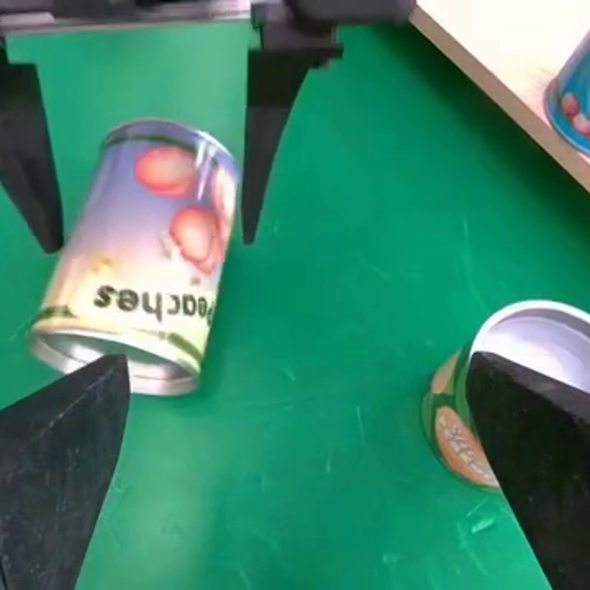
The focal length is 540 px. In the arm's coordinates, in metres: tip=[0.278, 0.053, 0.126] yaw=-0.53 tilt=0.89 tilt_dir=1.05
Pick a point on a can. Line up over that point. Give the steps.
Can: at (135, 285)
Spot straight below the gripper: (288, 495)
Gap right in the image ≈ -0.056 m
Gap up in the image ≈ 0.060 m
Image right, in the arm's axes = (cos(yaw), sin(yaw)) = (cos(-0.53), sin(-0.53)) = (0.863, -0.506)
Image up, in the arm's axes = (-sin(yaw), cos(yaw)) = (0.506, 0.863)
Move = gap right × image right + gap up × image up = -0.056 × (0.863, -0.506) + 0.060 × (0.506, 0.863) = (-0.018, 0.080) m
Goal = tip + move = (0.278, 0.053) + (-0.018, 0.080) = (0.260, 0.133) m
Distance to move = √((-0.018)² + 0.080²) = 0.082 m
Lined up already (within 0.02 m)? 0.082 ≥ 0.02, so no
